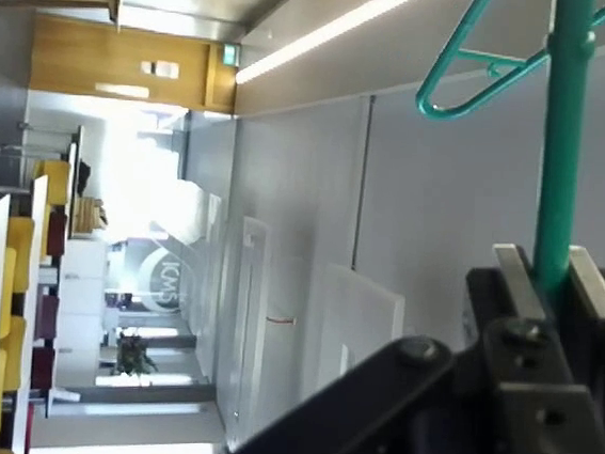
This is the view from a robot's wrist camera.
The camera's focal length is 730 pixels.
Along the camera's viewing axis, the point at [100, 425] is 8.16 m out.
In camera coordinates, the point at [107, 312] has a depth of 8.22 m.
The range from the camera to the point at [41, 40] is 7.81 m.
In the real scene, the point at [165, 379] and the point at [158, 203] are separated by 1.95 m, point to point.
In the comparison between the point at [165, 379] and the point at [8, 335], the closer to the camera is the point at [8, 335].
